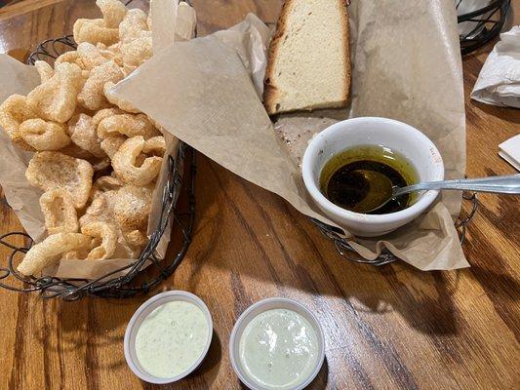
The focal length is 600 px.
Input: Would the white bowl at x=372, y=137 go between two walls 0.3 m apart? Return a boolean.
Output: True
Input: If you measured the fried pork rind at x=51, y=252 with a tape, what would you get along its longest side? (in metres)
Output: 0.051 m.
Input: For my lab report, what is the width of the plastic cup of sauce at x=168, y=336? (in metres)
Output: 0.067 m.
Input: Estimate depth: the white bowl at x=372, y=137. (in metres)
Output: 0.452 m.
